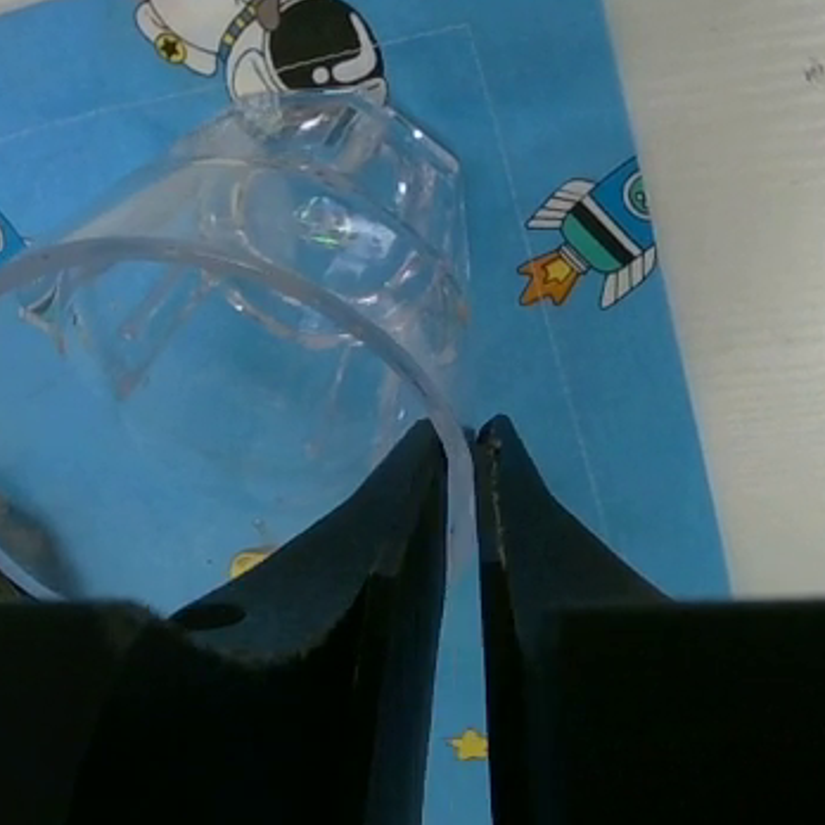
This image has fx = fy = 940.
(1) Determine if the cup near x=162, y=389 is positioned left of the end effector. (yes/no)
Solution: yes
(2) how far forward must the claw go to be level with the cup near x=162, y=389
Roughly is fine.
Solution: 60 mm
